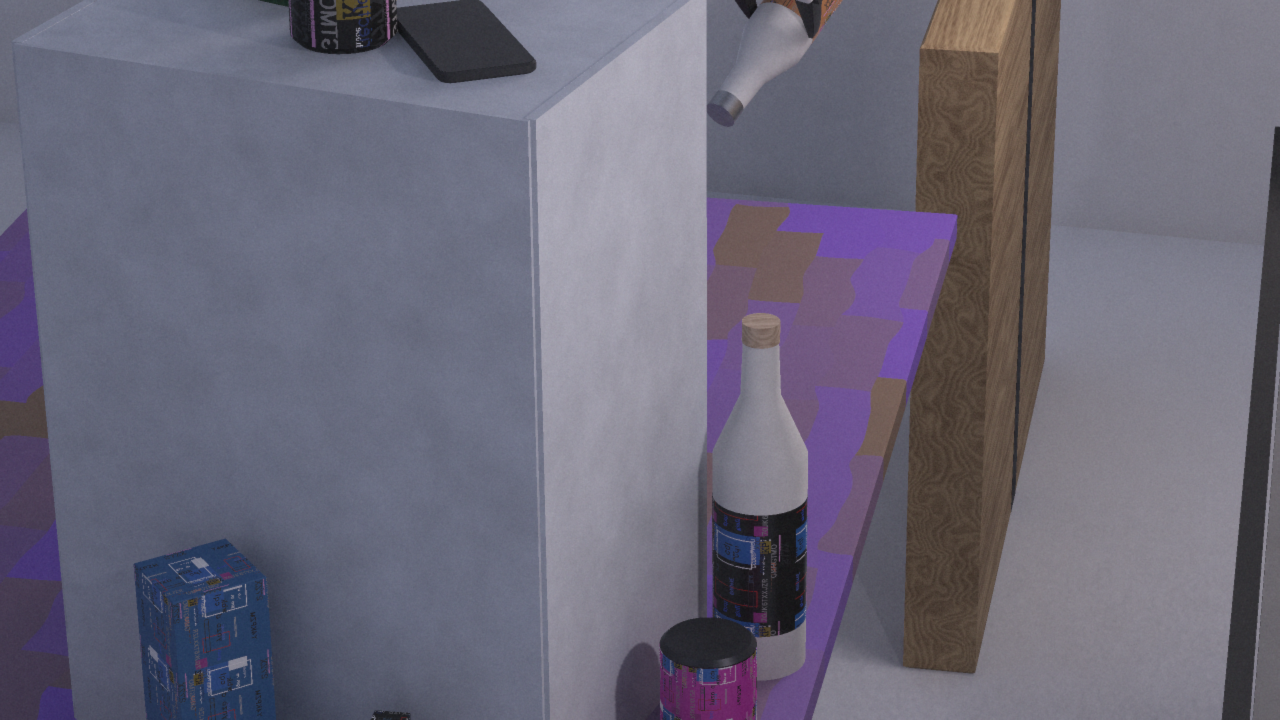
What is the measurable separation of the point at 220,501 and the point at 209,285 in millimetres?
177

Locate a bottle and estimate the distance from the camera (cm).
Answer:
(764, 54), 307.8 cm

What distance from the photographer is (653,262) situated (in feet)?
8.284

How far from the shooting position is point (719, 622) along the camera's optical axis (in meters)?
2.586

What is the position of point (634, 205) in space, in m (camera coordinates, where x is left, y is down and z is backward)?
(0.004, -0.113, -2.472)

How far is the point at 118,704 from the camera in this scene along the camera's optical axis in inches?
104.30

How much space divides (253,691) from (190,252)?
13.00 inches

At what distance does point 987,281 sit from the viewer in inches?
149.31

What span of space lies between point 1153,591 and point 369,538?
1908 mm

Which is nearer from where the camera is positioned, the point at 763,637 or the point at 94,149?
the point at 94,149

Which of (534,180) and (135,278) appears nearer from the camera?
(534,180)

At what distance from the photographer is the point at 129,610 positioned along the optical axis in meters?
2.606

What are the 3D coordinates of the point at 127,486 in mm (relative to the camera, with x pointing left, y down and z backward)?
(388, 96, -2557)

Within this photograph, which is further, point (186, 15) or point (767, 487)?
point (767, 487)

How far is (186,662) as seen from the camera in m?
2.459

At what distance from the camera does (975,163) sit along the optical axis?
3736mm

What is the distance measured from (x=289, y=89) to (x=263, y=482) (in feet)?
1.044

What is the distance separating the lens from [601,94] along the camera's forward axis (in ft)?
7.815
